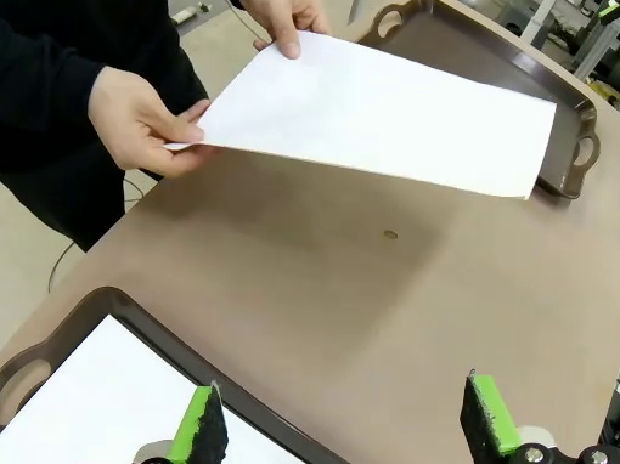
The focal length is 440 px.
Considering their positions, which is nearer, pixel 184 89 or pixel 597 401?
pixel 597 401

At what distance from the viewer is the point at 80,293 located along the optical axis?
39.7cm

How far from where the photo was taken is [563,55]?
2.521 metres

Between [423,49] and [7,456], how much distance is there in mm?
785

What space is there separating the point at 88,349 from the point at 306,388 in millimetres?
213

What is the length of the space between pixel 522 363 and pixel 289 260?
285 millimetres

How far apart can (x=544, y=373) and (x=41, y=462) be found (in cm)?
53.7

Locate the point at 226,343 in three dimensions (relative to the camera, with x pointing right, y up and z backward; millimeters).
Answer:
(-79, -104, -399)

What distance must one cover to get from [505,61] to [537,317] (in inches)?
18.97

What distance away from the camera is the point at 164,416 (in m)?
0.353

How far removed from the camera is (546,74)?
0.685m

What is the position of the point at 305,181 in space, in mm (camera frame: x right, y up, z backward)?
(-5, 58, -501)

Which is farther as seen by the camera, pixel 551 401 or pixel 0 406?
pixel 551 401

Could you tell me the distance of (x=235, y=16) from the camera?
2102 mm

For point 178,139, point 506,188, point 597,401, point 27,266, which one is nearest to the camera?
point 506,188

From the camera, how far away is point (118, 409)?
0.348 meters

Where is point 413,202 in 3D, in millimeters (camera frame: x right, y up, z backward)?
(124, 37, -513)

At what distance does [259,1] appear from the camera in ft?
1.293

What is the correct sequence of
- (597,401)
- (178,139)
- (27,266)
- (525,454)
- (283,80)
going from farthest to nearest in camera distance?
(27,266)
(597,401)
(283,80)
(178,139)
(525,454)

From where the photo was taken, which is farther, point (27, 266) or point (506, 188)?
point (27, 266)

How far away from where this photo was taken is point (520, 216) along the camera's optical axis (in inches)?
21.14

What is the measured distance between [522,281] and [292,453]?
1.109ft

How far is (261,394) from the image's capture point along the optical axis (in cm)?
38.0
